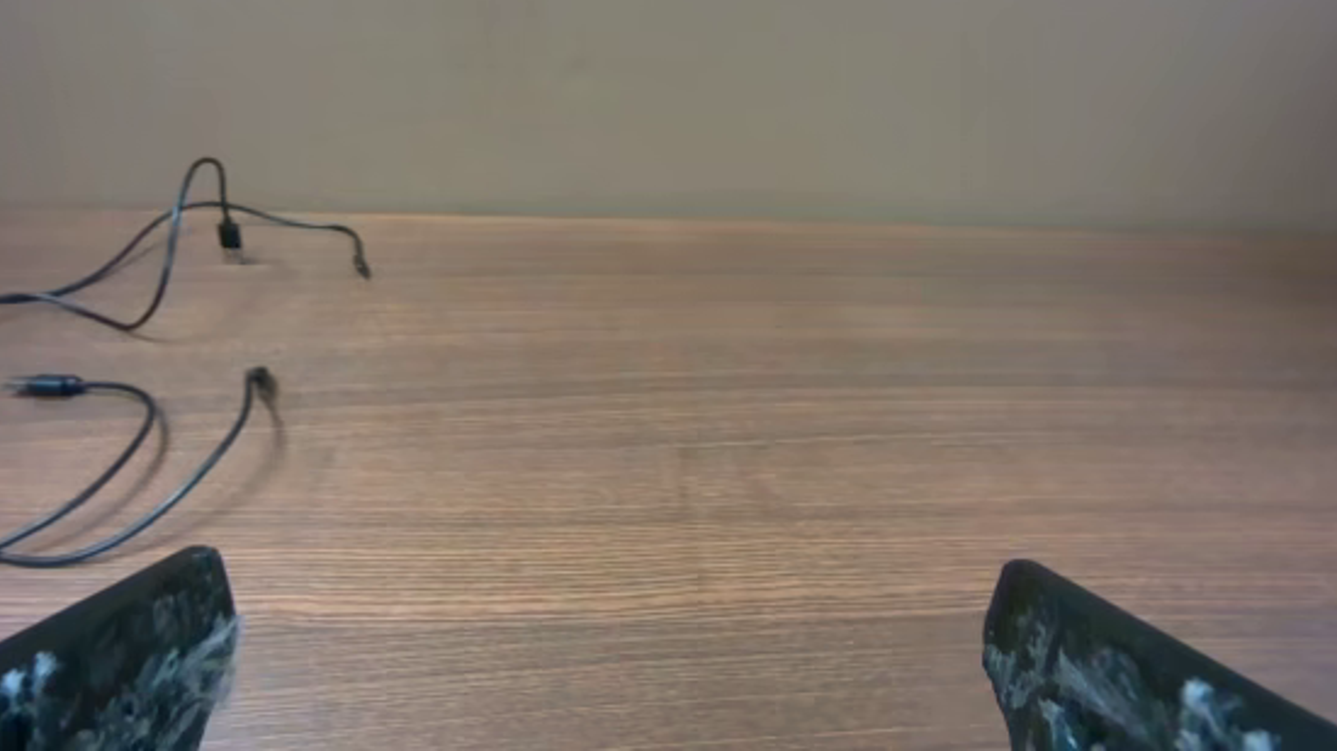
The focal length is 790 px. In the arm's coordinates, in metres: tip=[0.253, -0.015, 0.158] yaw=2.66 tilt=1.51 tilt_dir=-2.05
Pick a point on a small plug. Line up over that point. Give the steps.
Small plug: pixel (32, 385)
Where the gripper would land: below the image
Error right in the image ≈ -0.288 m
Error up in the image ≈ 0.257 m
Image right, in the arm's axes = (cos(yaw), sin(yaw)) = (cos(2.66), sin(2.66)) = (-0.886, 0.463)
Image up, in the arm's axes = (-sin(yaw), cos(yaw)) = (-0.463, -0.886)
Move = error right × image right + error up × image up = -0.288 × (-0.886, 0.463) + 0.257 × (-0.463, -0.886) = (0.136, -0.361) m
New position = tip + move = (0.253, -0.015) + (0.136, -0.361) = (0.389, -0.376) m
Length of the move = √(0.136² + (-0.361)²) = 0.386 m
Lined up before moving (within 0.02 m)? 0.386 ≥ 0.02, so no
